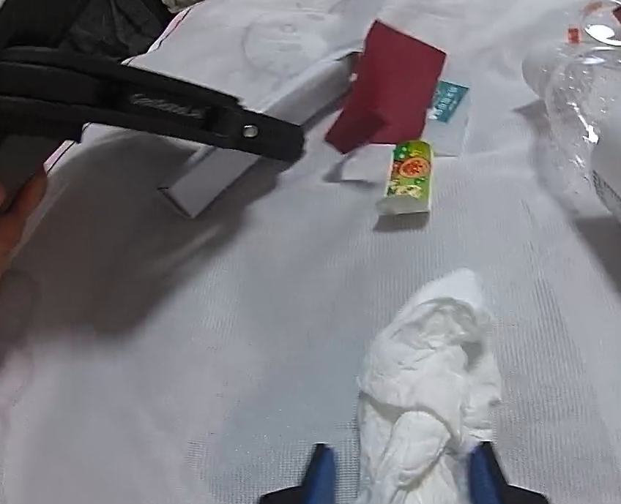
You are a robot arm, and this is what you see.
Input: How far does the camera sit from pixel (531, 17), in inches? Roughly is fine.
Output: About 11 inches.
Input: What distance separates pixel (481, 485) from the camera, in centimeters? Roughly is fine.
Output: It's 9 centimeters away.
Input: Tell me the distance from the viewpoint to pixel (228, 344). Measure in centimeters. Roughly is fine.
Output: Approximately 15 centimeters.
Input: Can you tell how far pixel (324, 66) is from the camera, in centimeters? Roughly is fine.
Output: About 23 centimeters.
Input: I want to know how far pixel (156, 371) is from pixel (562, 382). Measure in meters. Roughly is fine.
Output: About 0.14 meters apart.
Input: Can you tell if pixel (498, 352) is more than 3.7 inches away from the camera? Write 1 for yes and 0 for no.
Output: 1
